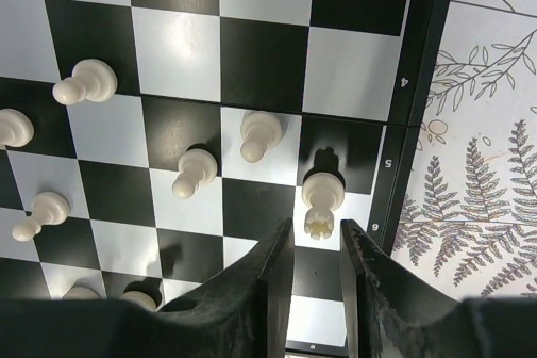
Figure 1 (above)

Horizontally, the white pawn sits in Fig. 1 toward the left.
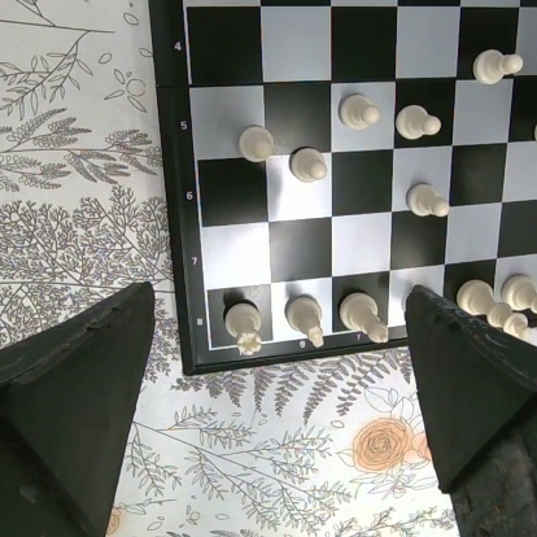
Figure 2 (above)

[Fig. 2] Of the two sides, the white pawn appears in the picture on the right.
